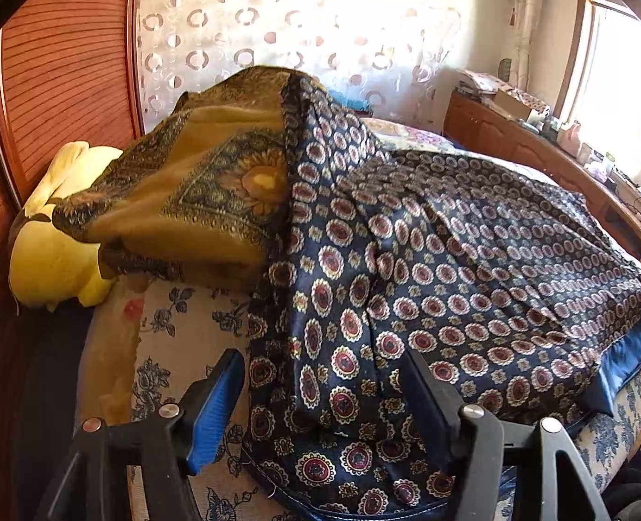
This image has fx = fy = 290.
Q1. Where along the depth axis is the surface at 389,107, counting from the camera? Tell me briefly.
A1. The depth of the surface at 389,107 is 1.910 m.

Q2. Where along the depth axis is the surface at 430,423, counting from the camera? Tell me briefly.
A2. The depth of the surface at 430,423 is 0.072 m.

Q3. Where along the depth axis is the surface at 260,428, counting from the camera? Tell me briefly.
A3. The depth of the surface at 260,428 is 0.098 m.

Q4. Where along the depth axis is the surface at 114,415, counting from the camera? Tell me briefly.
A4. The depth of the surface at 114,415 is 0.278 m.

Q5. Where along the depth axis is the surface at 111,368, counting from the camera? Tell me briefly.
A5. The depth of the surface at 111,368 is 0.322 m.

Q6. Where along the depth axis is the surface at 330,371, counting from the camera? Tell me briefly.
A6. The depth of the surface at 330,371 is 0.112 m.

